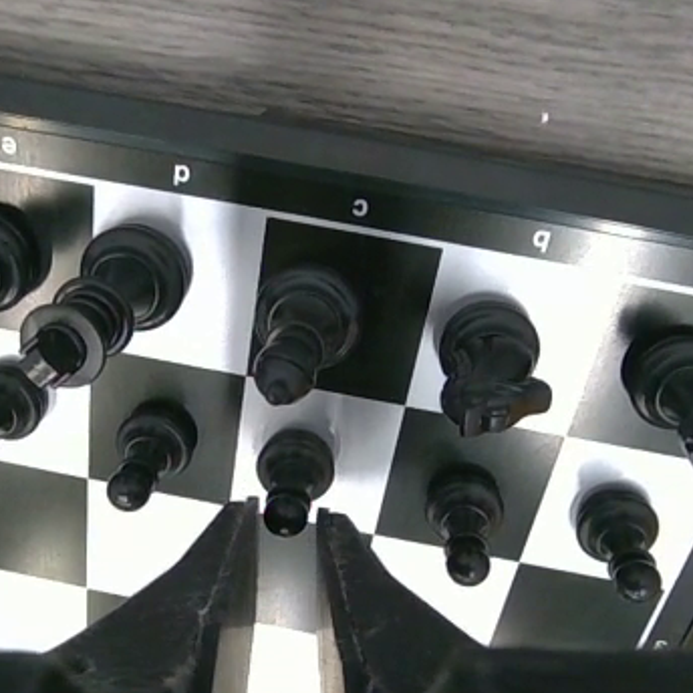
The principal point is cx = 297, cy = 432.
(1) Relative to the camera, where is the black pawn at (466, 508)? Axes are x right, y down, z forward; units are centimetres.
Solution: (3.3, 1.5, 15.6)
